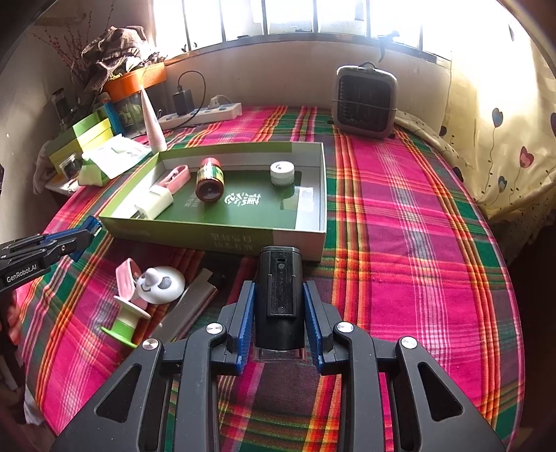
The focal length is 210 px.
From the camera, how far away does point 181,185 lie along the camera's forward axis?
0.255 meters

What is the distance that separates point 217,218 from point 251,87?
1.699 feet

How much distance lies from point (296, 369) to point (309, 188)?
182mm

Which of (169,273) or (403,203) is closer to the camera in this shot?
(169,273)

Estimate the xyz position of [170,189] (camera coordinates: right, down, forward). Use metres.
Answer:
(-0.133, -0.055, 0.239)

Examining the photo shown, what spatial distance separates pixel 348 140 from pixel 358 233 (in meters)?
0.214

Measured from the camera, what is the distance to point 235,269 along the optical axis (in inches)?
6.72

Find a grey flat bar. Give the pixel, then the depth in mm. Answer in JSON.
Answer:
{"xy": [189, 309], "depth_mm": 138}

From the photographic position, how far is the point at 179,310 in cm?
13.7

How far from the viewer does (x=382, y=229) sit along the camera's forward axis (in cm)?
18.9

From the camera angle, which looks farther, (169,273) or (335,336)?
(169,273)

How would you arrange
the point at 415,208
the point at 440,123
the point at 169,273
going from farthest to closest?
the point at 440,123 → the point at 415,208 → the point at 169,273

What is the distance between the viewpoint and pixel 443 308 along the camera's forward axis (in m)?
0.127

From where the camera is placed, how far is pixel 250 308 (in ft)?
0.314

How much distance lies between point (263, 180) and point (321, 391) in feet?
0.721

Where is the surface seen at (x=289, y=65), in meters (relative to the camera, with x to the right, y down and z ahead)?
(0.036, -0.452, 0.447)

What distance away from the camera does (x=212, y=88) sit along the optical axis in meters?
0.550

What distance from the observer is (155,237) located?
18.3 cm
